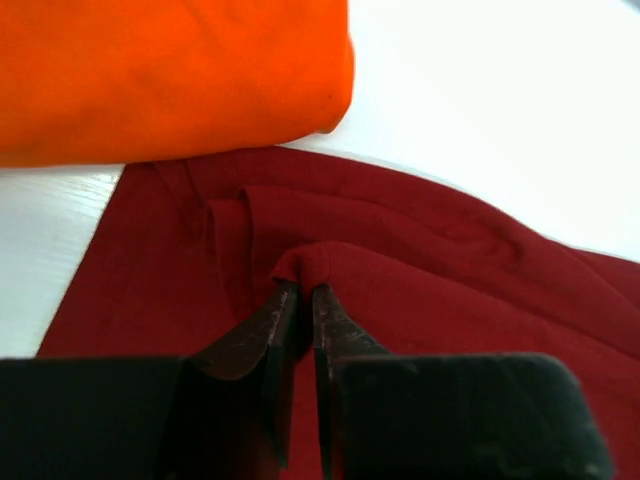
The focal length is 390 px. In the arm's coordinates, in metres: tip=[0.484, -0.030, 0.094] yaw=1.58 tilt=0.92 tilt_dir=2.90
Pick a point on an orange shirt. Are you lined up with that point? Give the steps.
Orange shirt: at (171, 70)
Going straight down, the gripper lands at: (271, 272)
Gap right in the image ~ -0.049 m
Gap up in the image ~ 0.085 m
Image right, in the arm's axes = (cos(yaw), sin(yaw)) = (cos(1.58), sin(1.58)) = (-0.009, 1.000)
Image up, in the arm's axes = (-sin(yaw), cos(yaw)) = (-1.000, -0.009)
Move = gap right * image right + gap up * image up = -0.049 * (-0.009, 1.000) + 0.085 * (-1.000, -0.009) = (-0.085, -0.050) m
New position = tip + move = (0.484, -0.030) + (-0.085, -0.050) = (0.399, -0.080) m
Distance to move = sqrt((-0.085)**2 + (-0.050)**2) = 0.099 m
Lined up (within 0.02 m)? 0.099 >= 0.02, so no
